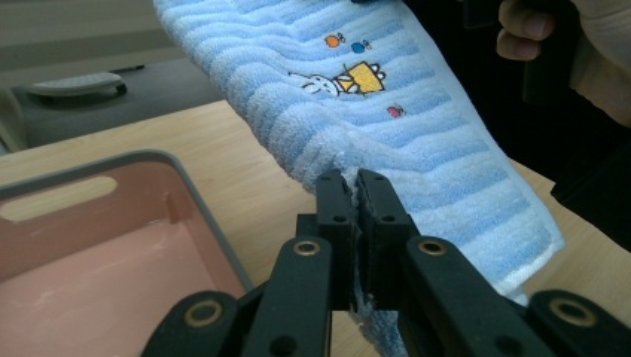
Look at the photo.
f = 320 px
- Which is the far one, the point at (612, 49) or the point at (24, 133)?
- the point at (24, 133)
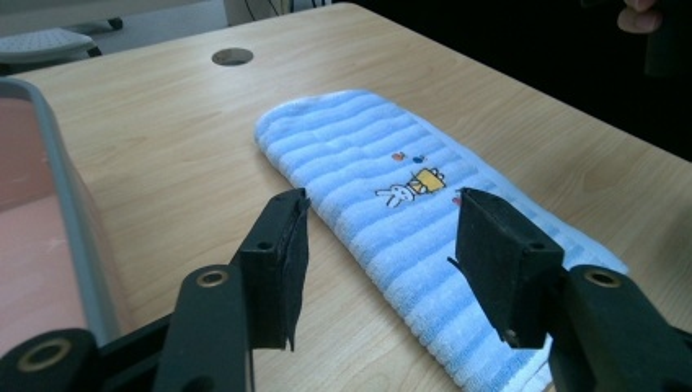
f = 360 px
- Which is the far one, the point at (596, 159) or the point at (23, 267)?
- the point at (596, 159)
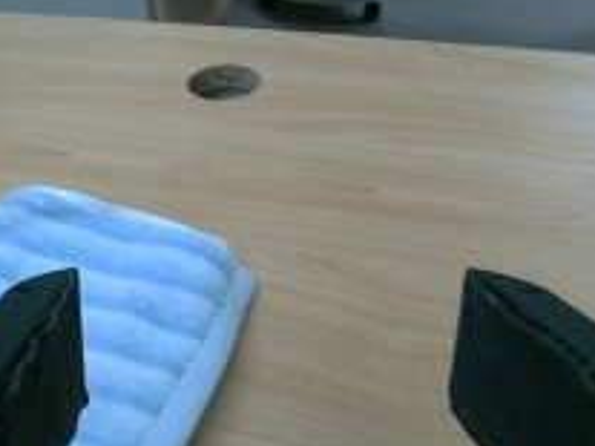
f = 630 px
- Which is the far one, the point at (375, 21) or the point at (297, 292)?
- the point at (375, 21)
